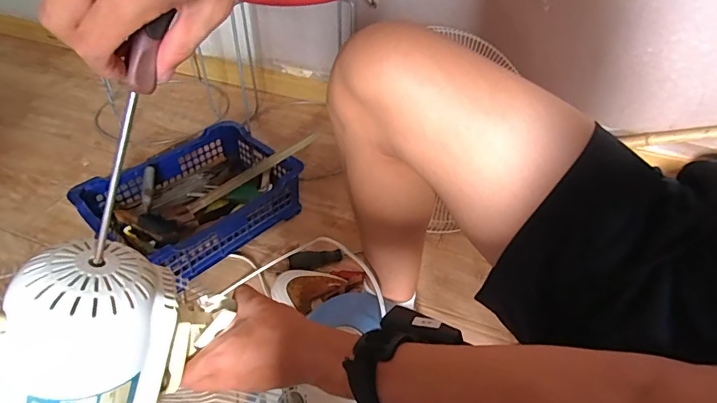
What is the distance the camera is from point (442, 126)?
40.5 centimetres

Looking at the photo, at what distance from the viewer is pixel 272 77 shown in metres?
1.304

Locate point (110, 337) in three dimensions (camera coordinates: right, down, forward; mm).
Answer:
(-176, 96, 315)

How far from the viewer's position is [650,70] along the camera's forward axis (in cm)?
96.1

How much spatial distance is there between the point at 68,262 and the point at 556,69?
1007 millimetres

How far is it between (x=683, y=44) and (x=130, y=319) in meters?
1.101

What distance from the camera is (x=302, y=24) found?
119.0cm

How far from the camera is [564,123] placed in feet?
1.326

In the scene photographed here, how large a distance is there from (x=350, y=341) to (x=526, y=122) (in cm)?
24.5

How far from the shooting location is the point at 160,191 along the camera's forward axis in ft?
2.992

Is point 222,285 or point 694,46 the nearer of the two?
point 222,285

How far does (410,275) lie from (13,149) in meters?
1.059

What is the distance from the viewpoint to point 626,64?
96.7 centimetres

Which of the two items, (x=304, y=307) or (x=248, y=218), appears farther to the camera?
(x=248, y=218)

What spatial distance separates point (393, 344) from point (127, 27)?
264mm

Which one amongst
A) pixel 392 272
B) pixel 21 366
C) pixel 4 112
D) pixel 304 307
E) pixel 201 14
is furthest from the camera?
pixel 4 112

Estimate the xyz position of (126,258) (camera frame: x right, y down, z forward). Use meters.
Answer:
(-0.180, 0.044, 0.345)

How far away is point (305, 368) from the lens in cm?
36.4

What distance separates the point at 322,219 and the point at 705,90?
33.76 inches

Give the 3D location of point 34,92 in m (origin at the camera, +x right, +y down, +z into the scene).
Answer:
(-0.956, -0.321, 1.310)

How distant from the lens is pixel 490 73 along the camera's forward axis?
40.5cm

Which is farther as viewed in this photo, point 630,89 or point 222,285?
point 630,89

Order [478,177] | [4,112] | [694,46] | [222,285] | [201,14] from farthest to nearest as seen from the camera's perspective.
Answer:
[4,112] → [694,46] → [222,285] → [478,177] → [201,14]
